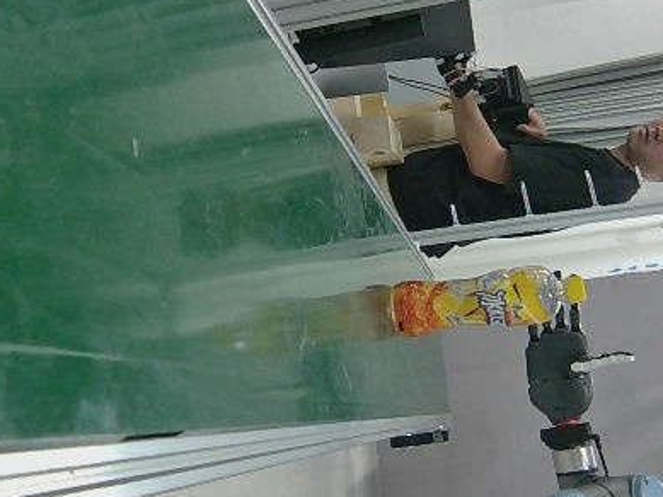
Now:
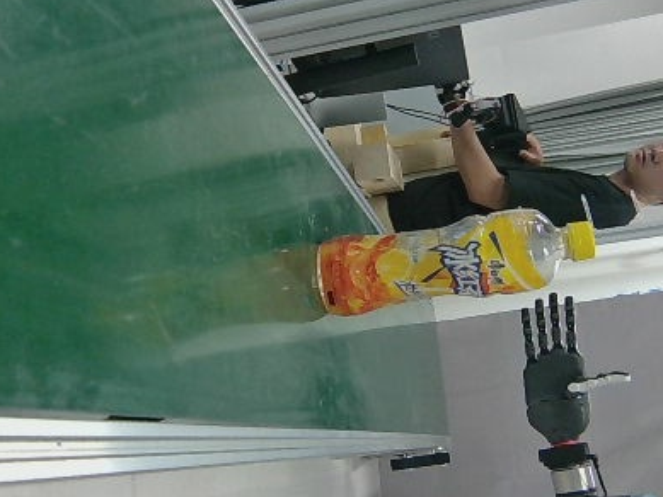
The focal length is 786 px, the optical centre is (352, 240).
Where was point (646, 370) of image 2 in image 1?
[648, 348]
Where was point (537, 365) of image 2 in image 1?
[540, 343]
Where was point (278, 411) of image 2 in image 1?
[292, 407]
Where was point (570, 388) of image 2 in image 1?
[572, 368]
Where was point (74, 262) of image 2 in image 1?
[82, 266]
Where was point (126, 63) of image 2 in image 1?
[137, 39]
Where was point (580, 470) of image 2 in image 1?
[581, 450]
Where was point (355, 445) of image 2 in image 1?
[361, 434]
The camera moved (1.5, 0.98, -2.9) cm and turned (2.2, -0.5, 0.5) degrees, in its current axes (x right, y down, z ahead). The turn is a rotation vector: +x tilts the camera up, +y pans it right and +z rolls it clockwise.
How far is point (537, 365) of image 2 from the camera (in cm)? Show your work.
Same point in image 1: (540, 343)
Lens distortion: small
With the camera's turn undone = (540, 343) rotated by (-2.2, 0.5, -0.5) degrees = (549, 372)
Parallax in x = 549 - 537 = 12 px
Pixels from centre = 549 - 352 = 197 px
Depth = (focal length × move right - pixels from centre × move ahead) / parallax = (786 × 1.5 - 197 × (-2.9)) / 12 = (1179 - (-571.3)) / 12 = 1750.3 / 12 = 145.9 cm
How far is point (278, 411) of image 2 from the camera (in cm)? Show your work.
Same point in image 1: (292, 407)
Lens distortion: small
With the camera's turn undone = (292, 407) rotated by (-2.2, 0.5, -0.5) degrees = (300, 439)
Parallax in y = 439 - 411 = 28 px
Pixels from centre = 439 - 240 = 199 px
Depth = (focal length × move down - pixels from centre × move ahead) / parallax = (786 × 0.98 - 199 × (-2.9)) / 28 = (770.28 - (-577.1)) / 28 = 1347.38 / 28 = 48.1 cm
